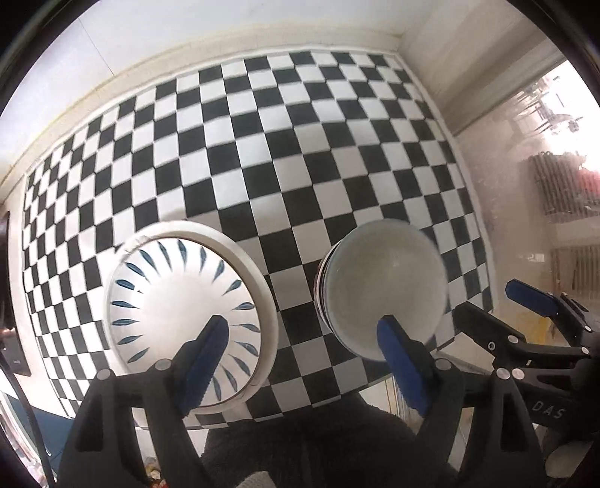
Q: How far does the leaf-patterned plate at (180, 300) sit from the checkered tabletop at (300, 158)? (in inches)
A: I get 8.5 inches.
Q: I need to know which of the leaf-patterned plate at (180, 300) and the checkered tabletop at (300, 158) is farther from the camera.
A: The checkered tabletop is the farther one.
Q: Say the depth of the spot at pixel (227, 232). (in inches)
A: It's roughly 9.9 inches from the lens.
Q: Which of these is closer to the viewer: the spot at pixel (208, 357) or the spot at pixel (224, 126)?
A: It looks like the spot at pixel (208, 357) is nearer.
